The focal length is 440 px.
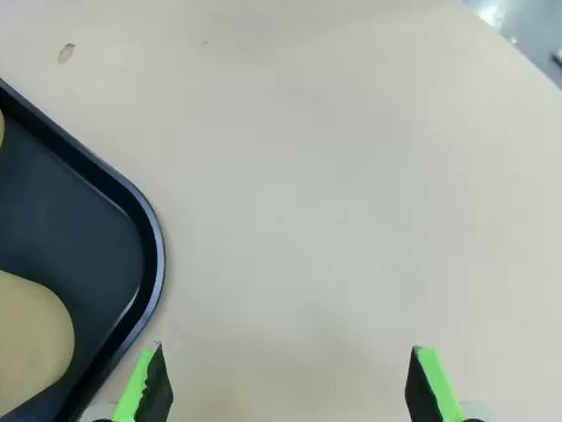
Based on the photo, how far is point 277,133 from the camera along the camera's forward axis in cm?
26.8

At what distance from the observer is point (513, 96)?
0.917ft

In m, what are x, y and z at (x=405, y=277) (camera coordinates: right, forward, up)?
(0.073, 0.250, -0.038)

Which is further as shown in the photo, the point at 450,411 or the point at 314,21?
the point at 314,21

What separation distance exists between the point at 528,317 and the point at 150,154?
0.260 meters

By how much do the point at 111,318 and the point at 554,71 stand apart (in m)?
1.487

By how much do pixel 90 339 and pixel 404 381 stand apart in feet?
0.602

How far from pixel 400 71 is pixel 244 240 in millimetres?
153

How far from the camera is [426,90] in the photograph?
278mm

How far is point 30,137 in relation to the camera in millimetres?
262

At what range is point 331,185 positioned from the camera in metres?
0.261

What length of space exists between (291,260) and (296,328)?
0.128ft

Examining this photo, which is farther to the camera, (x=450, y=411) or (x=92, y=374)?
(x=92, y=374)

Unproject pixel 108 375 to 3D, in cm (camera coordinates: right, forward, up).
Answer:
(-9.9, 22.8, -9.4)

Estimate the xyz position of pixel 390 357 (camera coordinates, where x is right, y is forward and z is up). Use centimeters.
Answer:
(6.3, 23.7, -8.3)

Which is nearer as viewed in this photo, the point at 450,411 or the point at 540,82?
the point at 450,411

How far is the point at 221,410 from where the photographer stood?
0.226 metres

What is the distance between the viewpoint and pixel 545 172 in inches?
10.53

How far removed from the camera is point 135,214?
0.246 m

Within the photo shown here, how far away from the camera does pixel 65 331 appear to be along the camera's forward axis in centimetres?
22.2

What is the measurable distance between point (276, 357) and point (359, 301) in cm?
5.7
